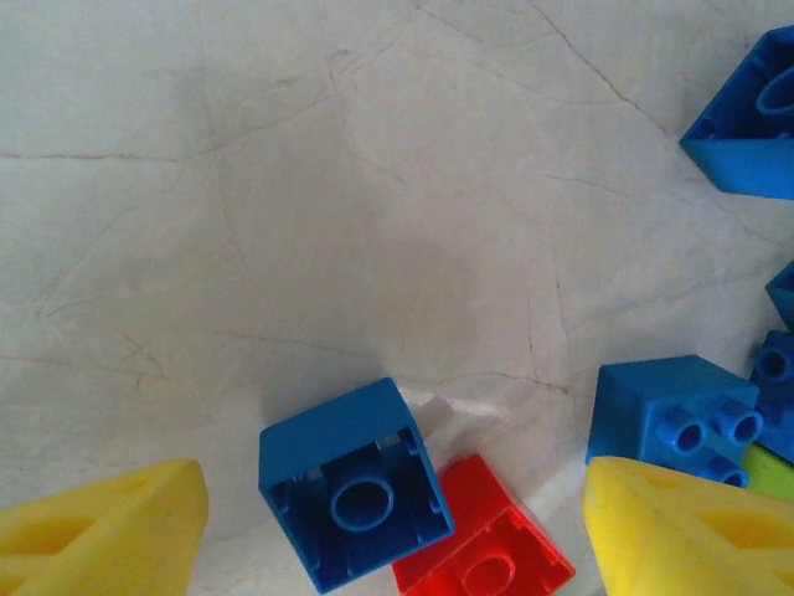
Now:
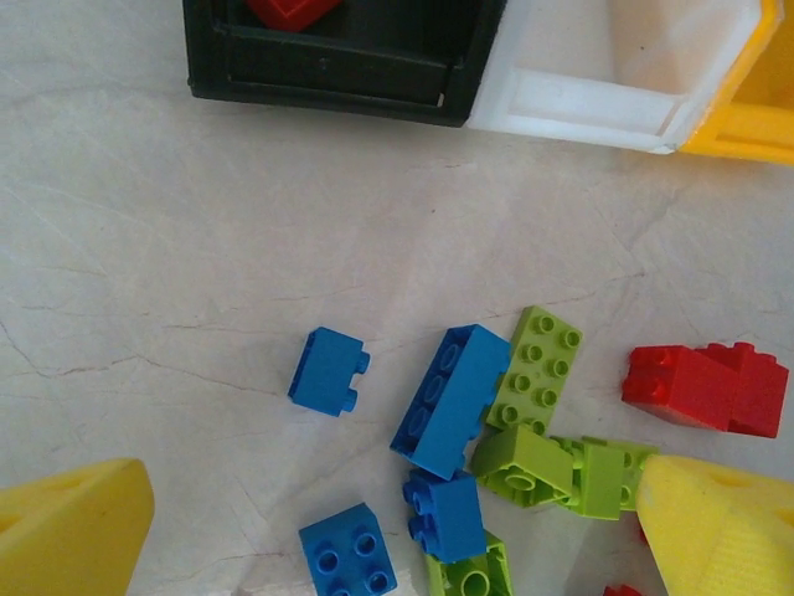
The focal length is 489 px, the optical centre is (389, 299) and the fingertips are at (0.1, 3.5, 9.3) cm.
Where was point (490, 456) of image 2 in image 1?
out of view
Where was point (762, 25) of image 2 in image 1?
out of view
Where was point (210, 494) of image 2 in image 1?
[509, 264]
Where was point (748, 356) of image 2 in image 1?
out of view
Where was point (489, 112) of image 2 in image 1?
out of view
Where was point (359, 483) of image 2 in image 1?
[703, 324]
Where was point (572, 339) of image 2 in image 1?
out of view
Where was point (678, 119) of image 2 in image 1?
out of view
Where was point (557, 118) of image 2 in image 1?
out of view
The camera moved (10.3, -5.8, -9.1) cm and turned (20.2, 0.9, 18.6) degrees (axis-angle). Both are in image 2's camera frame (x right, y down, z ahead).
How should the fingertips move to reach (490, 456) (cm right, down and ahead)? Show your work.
Match in image 1: out of view, so can't triangulate
Depth by eye: about 21.9 cm
Right of the camera = (x - centre x) * depth / focal length = (490 - 389) * 21.9 / 489 = 4.5 cm
Down from the camera = (y - centre y) * depth / focal length = (456 - 299) * 21.9 / 489 = 7.0 cm
From the fingertips = (right, down, depth) - fingertips = (4.5, 7.0, 21.9) - (0.1, 3.5, 9.3) = (4.4, 3.5, 12.6) cm
If I closed now, would that point be between the fingertips? no
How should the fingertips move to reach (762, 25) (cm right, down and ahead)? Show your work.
Match in image 1: out of view, so can't triangulate
Depth by eye: about 21.7 cm
Right of the camera: about 16.7 cm
Down from the camera: about -12.3 cm
From the fingertips = (right, down, depth) - fingertips = (16.7, -12.3, 21.7) - (0.1, 3.5, 9.3) = (16.6, -15.8, 12.4) cm
If I closed now, would that point be between the fingertips? no
